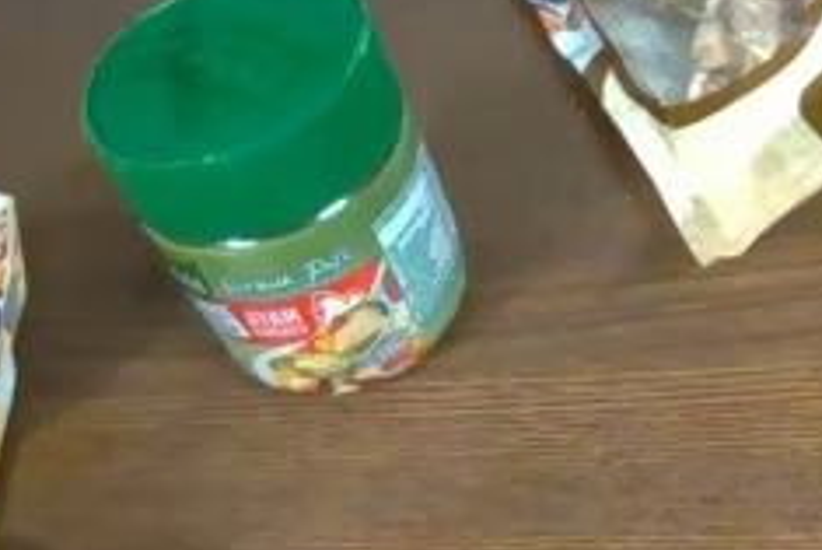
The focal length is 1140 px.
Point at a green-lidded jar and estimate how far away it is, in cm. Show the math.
Position in the image: (278, 176)
Opposite edges: (158, 242), (410, 129)
Span in the image = sqrt((410 - 158)^2 + (242 - 129)^2) = 276 px
Actual span: about 6.0 cm
Distance = focal length * actual span / span in the image = 1140 * 6.0 / 276 = 24.8 cm
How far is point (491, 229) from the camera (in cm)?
31.6
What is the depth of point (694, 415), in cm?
26.5
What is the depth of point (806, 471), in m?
0.251
